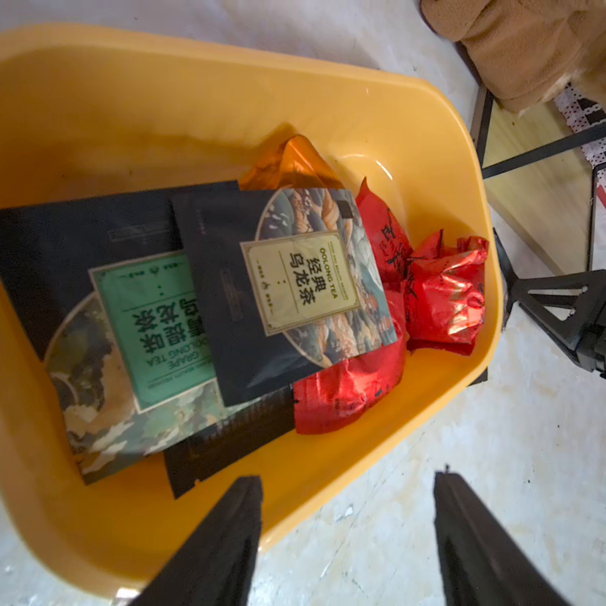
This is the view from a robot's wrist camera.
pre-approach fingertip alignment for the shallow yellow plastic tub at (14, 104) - 3.9 in to the left, 3.6 in up
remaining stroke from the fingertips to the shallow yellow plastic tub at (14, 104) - 2.1 in
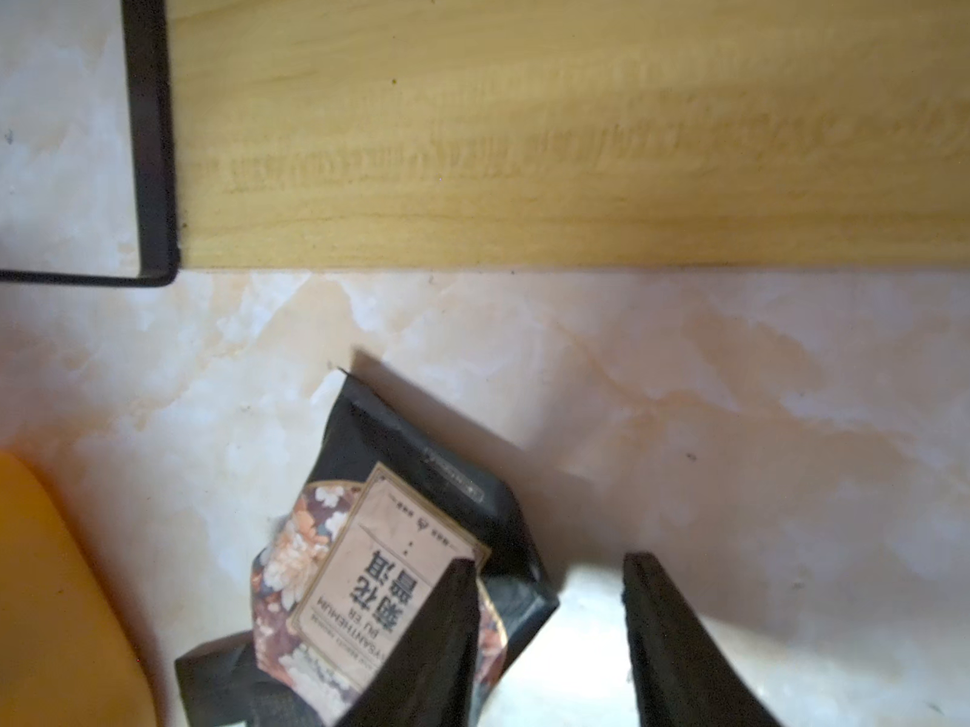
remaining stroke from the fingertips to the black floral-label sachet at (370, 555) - 0.4 in
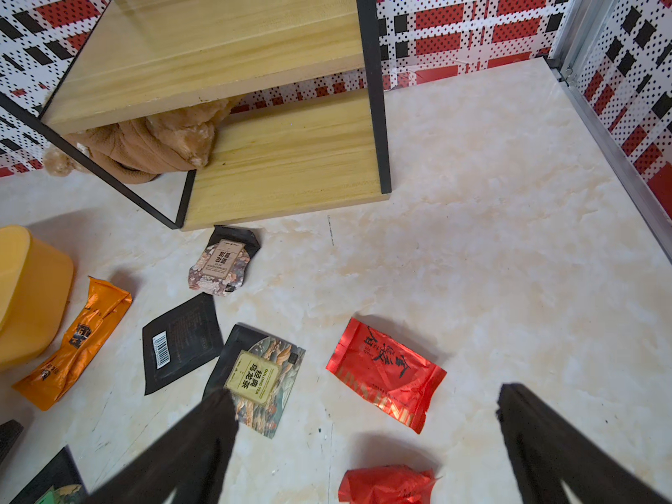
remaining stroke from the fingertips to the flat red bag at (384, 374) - 5.0 in
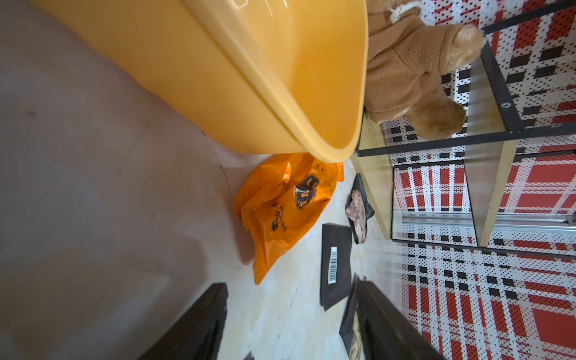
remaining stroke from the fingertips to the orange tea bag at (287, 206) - 2.1 in
